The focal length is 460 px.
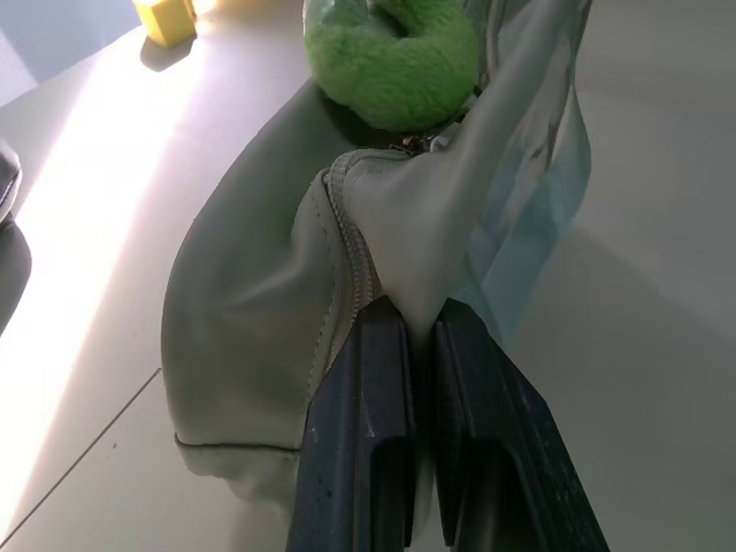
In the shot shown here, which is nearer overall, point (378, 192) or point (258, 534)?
point (378, 192)

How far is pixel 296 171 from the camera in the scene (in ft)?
0.39

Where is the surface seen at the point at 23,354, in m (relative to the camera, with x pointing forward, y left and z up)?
(0.262, 0.203, -0.044)

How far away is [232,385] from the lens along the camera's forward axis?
0.11 meters

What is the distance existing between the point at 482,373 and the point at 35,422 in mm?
262

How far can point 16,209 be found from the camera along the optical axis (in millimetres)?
345

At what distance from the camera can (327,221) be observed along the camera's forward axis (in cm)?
10.4

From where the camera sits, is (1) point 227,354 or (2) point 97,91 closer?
(1) point 227,354

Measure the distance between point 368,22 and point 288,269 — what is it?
3.17 inches

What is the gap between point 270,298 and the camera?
0.342 feet

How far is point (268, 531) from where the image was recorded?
0.19 metres

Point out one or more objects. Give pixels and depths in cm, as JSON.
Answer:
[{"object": "small yellow block", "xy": [166, 17], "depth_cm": 49.2}]

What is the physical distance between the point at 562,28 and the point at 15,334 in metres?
0.32

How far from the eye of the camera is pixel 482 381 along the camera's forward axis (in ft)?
0.22

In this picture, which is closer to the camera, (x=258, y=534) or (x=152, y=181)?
(x=258, y=534)

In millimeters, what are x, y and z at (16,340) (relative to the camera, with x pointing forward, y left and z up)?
(268, 212, -36)

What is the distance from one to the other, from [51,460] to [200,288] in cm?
18.8

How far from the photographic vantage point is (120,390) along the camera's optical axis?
0.798 ft
